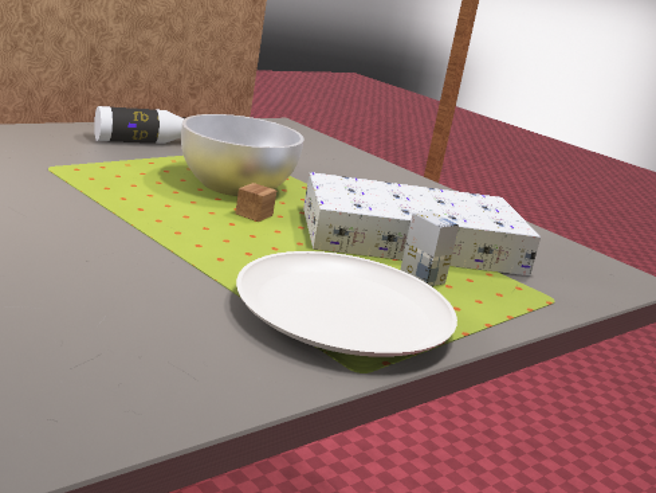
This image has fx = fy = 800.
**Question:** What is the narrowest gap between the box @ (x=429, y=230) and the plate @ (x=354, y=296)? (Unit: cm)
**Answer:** approx. 2.5cm

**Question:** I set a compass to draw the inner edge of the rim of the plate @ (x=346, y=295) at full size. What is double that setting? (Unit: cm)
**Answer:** approx. 18.0cm

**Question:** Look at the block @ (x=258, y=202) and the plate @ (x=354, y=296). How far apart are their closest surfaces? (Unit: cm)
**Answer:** approx. 11.4cm

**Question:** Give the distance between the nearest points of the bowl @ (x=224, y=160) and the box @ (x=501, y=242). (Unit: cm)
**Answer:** approx. 2.5cm

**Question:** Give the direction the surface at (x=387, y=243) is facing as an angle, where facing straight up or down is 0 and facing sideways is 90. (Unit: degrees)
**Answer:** approx. 90°

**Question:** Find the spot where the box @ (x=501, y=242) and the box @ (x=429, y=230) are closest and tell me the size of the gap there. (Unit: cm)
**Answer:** approx. 1.6cm

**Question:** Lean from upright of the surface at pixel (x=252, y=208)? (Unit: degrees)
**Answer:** approx. 0°

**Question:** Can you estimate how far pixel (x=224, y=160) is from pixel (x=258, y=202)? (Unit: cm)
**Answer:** approx. 6.8cm

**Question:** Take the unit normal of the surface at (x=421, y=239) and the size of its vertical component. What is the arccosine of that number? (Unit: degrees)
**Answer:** approx. 90°

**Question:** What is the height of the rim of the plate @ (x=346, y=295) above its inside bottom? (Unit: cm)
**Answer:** approx. 1.2cm

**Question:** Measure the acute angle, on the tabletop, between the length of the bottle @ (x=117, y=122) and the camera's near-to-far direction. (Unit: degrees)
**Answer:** approx. 61°

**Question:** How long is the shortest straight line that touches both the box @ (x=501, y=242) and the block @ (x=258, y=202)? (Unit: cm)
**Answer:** approx. 3.8cm

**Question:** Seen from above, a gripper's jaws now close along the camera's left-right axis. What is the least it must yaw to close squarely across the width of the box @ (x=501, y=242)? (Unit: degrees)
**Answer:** approx. 80°

